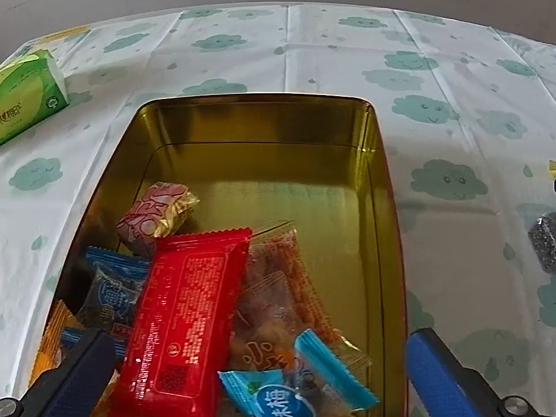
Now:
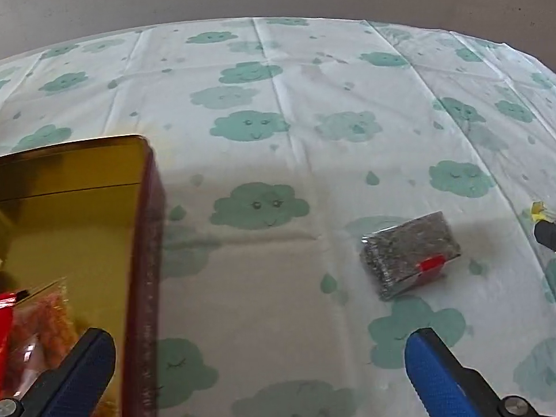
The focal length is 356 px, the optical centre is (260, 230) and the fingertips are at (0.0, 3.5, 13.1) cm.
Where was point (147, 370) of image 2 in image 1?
[403, 314]
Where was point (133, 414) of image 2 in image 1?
[403, 354]
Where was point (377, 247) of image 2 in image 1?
[548, 225]
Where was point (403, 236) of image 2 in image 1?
out of view
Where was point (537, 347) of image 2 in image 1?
out of view
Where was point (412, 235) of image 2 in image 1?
out of view
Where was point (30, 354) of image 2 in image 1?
[275, 292]
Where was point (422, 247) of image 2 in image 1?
out of view
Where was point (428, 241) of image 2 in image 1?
out of view
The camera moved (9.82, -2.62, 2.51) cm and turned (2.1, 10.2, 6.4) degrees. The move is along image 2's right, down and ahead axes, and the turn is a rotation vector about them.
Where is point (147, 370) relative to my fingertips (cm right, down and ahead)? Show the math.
Same point in image 1: (403, 314)
Lens distortion: too large to triangulate
Estimated depth ≈ 16.1 cm
Right of the camera ≈ -5.7 cm
Down from the camera ≈ 7.0 cm
From the fingertips = (right, down, depth) - fingertips = (-5.7, 7.0, 16.1) - (0.0, 3.5, 13.1) = (-5.7, 3.5, 3.0) cm
Between the fingers? no
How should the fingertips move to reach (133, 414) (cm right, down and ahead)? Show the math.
Same point in image 1: (403, 354)
Lens distortion: too large to triangulate
Estimated depth ≈ 13.1 cm
Right of the camera ≈ -5.5 cm
Down from the camera ≈ 7.9 cm
From the fingertips = (right, down, depth) - fingertips = (-5.5, 7.9, 13.1) - (0.0, 3.5, 13.1) = (-5.5, 4.4, 0.0) cm
Between the fingers? no
